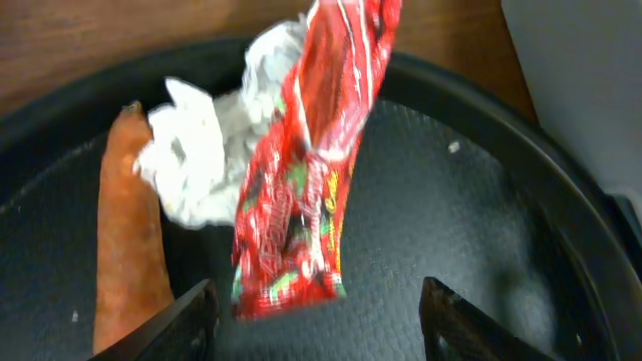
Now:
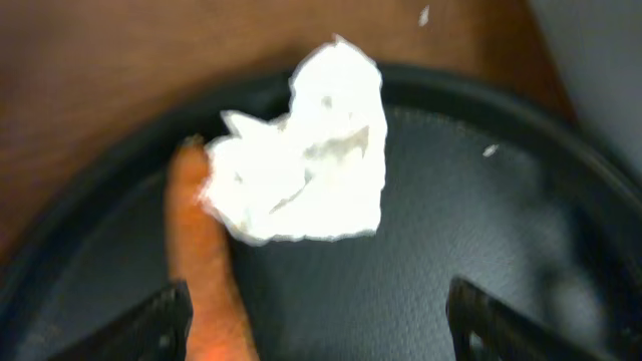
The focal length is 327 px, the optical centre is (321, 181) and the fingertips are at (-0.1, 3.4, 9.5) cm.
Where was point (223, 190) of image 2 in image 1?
[162, 163]
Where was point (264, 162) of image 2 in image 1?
[209, 138]
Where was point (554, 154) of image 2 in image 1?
[516, 154]
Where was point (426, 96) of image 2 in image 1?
[393, 83]
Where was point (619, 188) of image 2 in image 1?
[574, 191]
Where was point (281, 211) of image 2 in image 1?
[223, 192]
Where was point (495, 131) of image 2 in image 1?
[458, 129]
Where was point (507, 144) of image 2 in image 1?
[471, 141]
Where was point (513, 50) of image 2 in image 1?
[481, 48]
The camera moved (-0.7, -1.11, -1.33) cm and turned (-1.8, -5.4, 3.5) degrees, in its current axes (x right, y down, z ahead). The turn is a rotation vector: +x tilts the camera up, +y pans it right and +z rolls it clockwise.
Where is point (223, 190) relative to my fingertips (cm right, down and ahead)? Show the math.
In image 1: (162, 163)
Lens distortion: small
Without the rotation = (162, 163) rotated by (1.8, 5.4, -3.5) degrees = (197, 162)
Disparity in y = 162 - 190 = -28 px
Pixels from centre = 162 - 181 = -19 px
Depth = (focal length · move down - pixels from centre · move ahead) / disparity = (327 · (-1.11) - (-19) · (-1.33)) / (-28) = (-362.97 - 25.27) / (-28) = -388.24 / (-28) = 13.9 cm
Right of the camera = (x - centre x) · depth / focal length = (223 - 321) · 13.9 / 327 = -4.2 cm
Down from the camera = (y - centre y) · depth / focal length = (190 - 181) · 13.9 / 327 = 0.4 cm
From the fingertips = (right, down, depth) - fingertips = (-4.2, 0.4, 13.9) - (-0.1, 3.4, 9.5) = (-4.1, -3.0, 4.4) cm
Would the fingertips close on that exact spot? no
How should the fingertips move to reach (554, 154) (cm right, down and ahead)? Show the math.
In image 1: (516, 154)
Lens distortion: small
Without the rotation = (516, 154) rotated by (1.8, 5.4, -3.5) degrees = (559, 128)
Disparity in y = 128 - 154 = -26 px
Pixels from centre = 128 - 181 = -53 px
Depth = (focal length · move down - pixels from centre · move ahead) / disparity = (327 · (-1.11) - (-53) · (-1.33)) / (-26) = (-362.97 - 70.49) / (-26) = -433.46 / (-26) = 16.7 cm
Right of the camera = (x - centre x) · depth / focal length = (554 - 321) · 16.7 / 327 = 11.9 cm
Down from the camera = (y - centre y) · depth / focal length = (154 - 181) · 16.7 / 327 = -1.4 cm
From the fingertips = (right, down, depth) - fingertips = (11.9, -1.4, 16.7) - (-0.1, 3.4, 9.5) = (12.0, -4.8, 7.2) cm
Would the fingertips close on that exact spot? no
